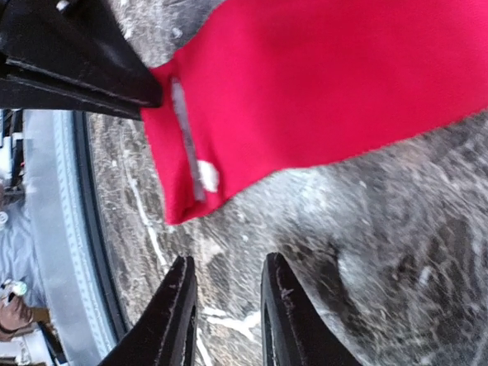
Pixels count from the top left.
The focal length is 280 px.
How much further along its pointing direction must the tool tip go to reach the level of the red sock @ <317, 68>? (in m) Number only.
0.038
